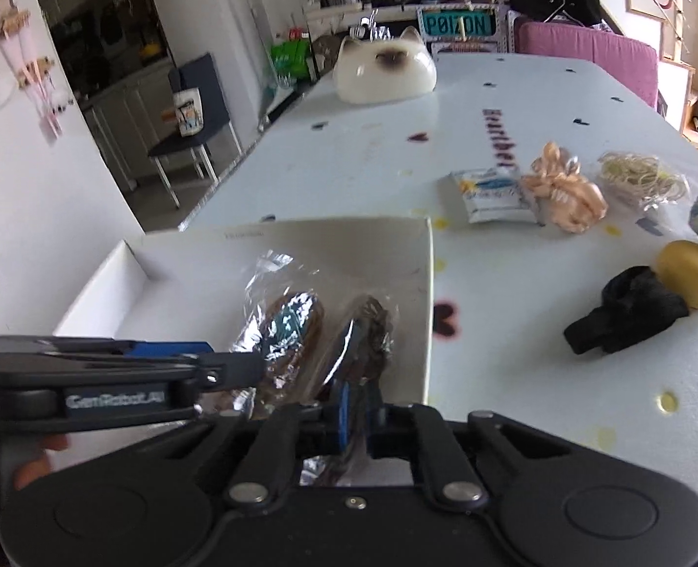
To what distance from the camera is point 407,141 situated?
42.8 centimetres

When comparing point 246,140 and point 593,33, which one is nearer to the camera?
point 593,33

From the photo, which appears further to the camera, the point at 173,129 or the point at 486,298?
the point at 173,129

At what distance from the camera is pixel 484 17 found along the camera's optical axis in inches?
52.60

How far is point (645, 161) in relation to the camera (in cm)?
25.8

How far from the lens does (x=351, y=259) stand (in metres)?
0.25

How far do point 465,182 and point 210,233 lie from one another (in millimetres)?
228

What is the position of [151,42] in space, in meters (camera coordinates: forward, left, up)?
(1.756, 1.312, 1.605)

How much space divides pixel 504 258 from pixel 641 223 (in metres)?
0.15

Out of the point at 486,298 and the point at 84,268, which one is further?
the point at 84,268

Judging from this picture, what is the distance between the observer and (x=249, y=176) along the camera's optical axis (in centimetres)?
44.0

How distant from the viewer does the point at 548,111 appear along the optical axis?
1.473 ft

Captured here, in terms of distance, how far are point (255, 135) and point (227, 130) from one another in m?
0.18

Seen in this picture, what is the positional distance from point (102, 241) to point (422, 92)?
118.1 centimetres

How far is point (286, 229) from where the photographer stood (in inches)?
9.87

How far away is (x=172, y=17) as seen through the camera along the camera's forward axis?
1.52 meters

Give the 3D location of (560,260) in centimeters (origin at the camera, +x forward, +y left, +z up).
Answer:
(24.2, -15.9, 1.8)
